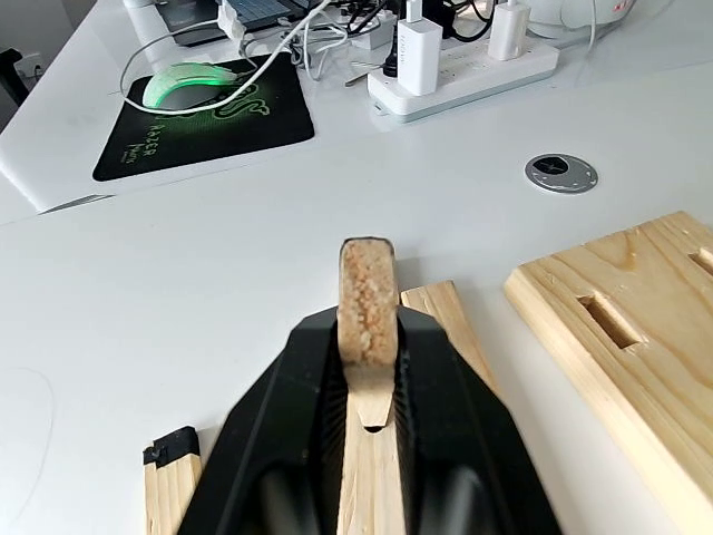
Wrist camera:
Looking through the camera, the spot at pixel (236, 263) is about 26.0 cm away.
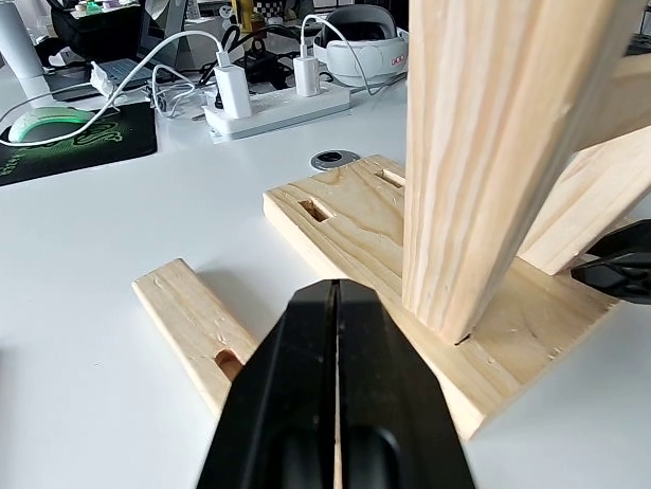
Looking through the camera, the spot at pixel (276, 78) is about 69.2 cm away.
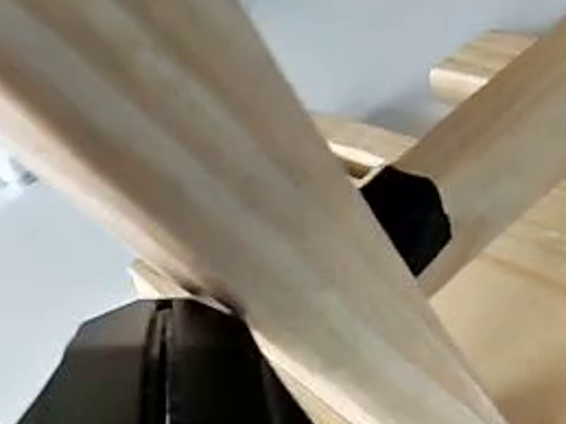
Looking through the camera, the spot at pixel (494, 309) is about 23.7 cm away.
